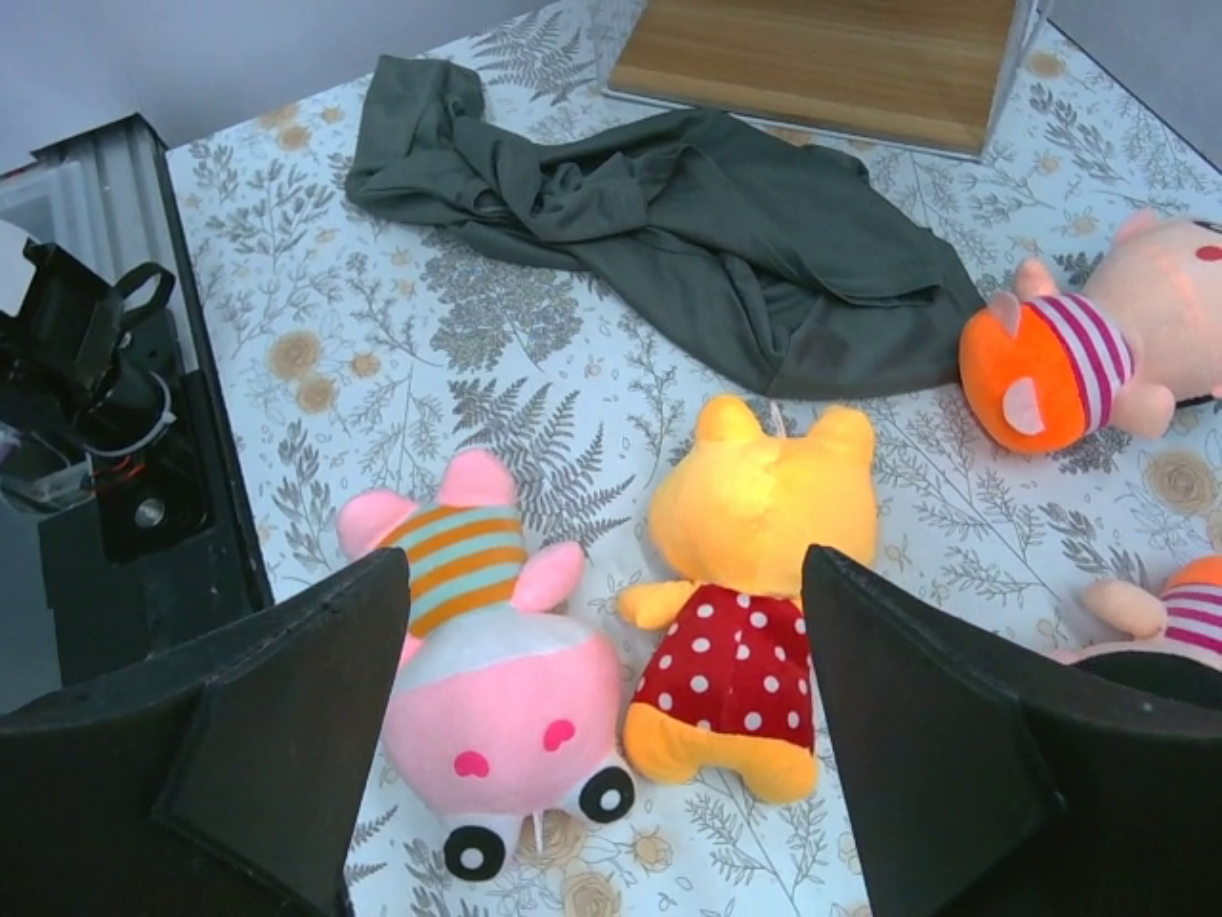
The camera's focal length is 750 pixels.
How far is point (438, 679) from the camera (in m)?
0.34
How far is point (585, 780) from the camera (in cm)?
35.0
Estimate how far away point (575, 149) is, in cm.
55.3
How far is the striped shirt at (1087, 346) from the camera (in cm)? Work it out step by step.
Actual size ≈ 6.5 cm
Opposite edges: (1064, 294), (1113, 403)
Size in pixels = √((1113 − 1064)² + (403 − 294)²) = 120 px
Depth = focal length × actual size ÷ size in pixels = 750 × 6.5 ÷ 120 = 40.6 cm
